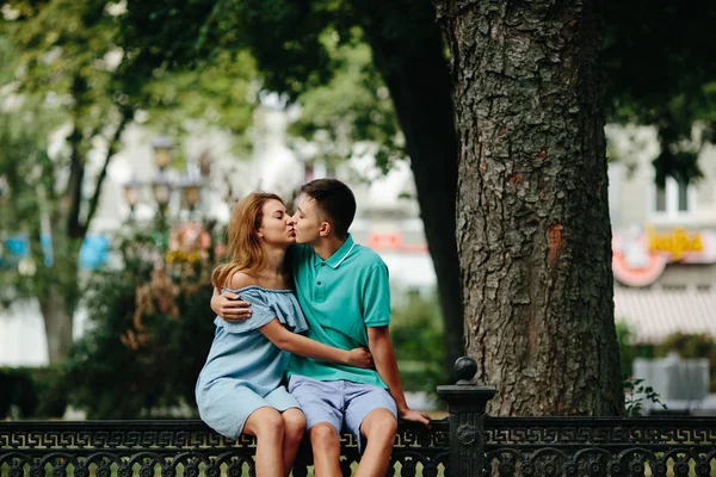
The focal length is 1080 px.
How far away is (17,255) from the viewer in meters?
23.6

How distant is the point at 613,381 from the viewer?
17.6 ft

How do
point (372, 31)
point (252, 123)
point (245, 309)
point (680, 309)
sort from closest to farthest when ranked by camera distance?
point (245, 309) → point (372, 31) → point (252, 123) → point (680, 309)

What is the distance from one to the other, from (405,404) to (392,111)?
44.0ft

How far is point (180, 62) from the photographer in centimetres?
1030

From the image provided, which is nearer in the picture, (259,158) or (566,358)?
(566,358)

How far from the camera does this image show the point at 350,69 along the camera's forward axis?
77.1ft

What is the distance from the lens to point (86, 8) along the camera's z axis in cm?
1359

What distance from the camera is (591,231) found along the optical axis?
17.4ft

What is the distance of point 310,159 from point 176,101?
5.26 meters

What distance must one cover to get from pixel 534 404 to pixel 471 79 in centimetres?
163

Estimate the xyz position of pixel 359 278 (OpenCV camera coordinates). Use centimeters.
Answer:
(1, 18, 478)

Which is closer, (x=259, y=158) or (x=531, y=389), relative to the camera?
(x=531, y=389)

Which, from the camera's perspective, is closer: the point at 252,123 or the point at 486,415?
the point at 486,415

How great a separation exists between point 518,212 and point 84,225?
60.6 ft

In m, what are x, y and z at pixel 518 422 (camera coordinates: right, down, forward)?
(0.71, 0.81, 4.77)

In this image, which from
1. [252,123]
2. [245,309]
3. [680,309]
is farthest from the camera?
[680,309]

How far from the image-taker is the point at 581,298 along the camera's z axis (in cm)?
525

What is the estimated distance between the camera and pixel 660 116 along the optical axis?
14.8m

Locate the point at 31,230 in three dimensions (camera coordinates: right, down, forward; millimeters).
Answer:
(-6841, -163, 22703)

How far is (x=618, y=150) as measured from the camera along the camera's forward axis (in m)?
23.0

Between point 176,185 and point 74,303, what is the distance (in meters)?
4.05

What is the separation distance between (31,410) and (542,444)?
13.8m
